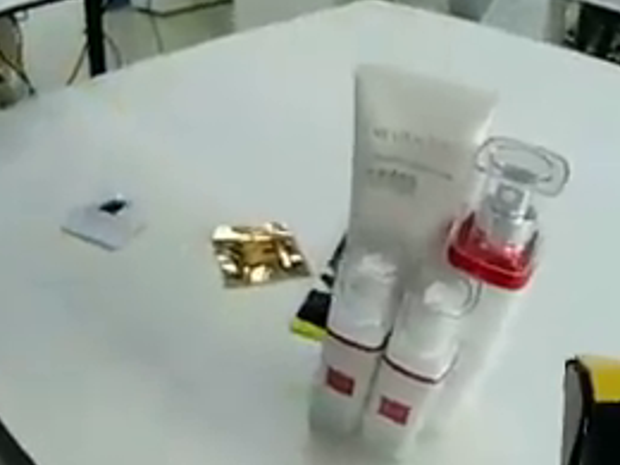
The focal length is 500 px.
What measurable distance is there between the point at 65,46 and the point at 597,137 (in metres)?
2.004

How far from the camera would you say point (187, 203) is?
430 millimetres

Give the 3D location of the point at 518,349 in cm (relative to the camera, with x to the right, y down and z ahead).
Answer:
(14.3, 8.4, 32.2)

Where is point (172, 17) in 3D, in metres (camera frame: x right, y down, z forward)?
(-1.007, -1.565, 3.382)

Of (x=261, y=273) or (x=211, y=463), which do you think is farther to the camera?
(x=261, y=273)

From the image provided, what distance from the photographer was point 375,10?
105.9cm

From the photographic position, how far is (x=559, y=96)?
715 millimetres

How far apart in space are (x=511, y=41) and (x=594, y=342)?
81.7cm

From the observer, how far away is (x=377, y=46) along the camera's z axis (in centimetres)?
84.0

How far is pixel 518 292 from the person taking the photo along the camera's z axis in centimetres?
19.8

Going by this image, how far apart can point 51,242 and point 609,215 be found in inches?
20.49

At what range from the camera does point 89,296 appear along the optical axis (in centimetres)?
33.0

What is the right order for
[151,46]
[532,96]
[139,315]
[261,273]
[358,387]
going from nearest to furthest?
[358,387] → [139,315] → [261,273] → [532,96] → [151,46]

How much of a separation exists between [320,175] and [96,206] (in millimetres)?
210

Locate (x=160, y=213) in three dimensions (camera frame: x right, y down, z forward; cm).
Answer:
(-12.5, -1.4, 41.5)

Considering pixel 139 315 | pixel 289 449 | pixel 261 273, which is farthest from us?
pixel 261 273

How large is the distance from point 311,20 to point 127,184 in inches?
26.13

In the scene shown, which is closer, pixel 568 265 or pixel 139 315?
pixel 139 315

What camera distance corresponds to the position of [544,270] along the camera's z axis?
1.272 feet

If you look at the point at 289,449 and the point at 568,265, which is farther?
the point at 568,265

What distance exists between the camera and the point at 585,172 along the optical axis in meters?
0.524

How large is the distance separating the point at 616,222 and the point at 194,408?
424 millimetres

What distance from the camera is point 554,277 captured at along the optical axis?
38.0cm
